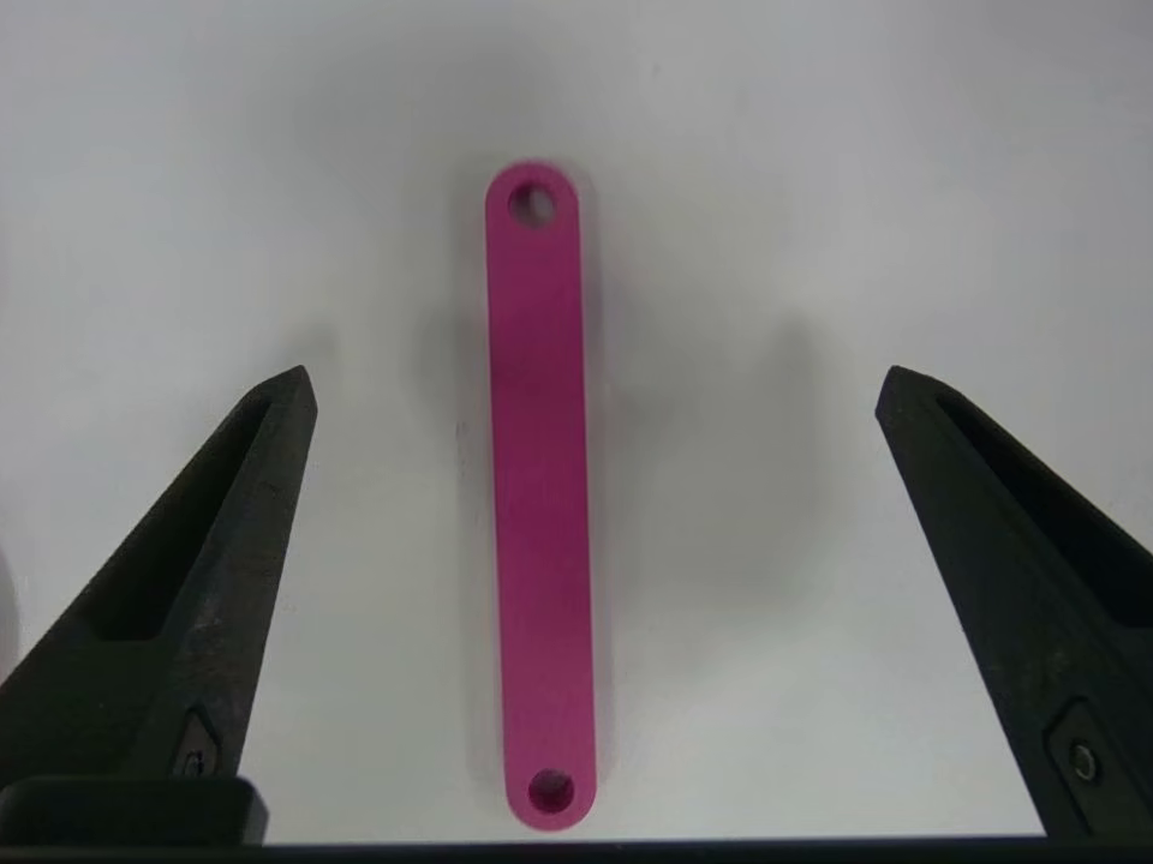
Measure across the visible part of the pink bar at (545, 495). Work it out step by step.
Actual size ~ 1.8 cm
Edge pixels: (494, 497), (588, 494)
Apparent size = sqrt((588 - 494)**2 + (497 - 494)**2) = 94 px
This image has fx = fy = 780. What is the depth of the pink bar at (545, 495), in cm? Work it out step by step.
Distance from the camera = focal length * actual size / apparent size = 780 * 1.8 / 94 = 14.9 cm
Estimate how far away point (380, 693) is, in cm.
15.5
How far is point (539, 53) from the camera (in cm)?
15.2
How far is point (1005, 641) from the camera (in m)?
0.092
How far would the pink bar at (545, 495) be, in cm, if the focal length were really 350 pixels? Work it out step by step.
Distance from the camera = focal length * actual size / apparent size = 350 * 1.8 / 94 = 6.7 cm
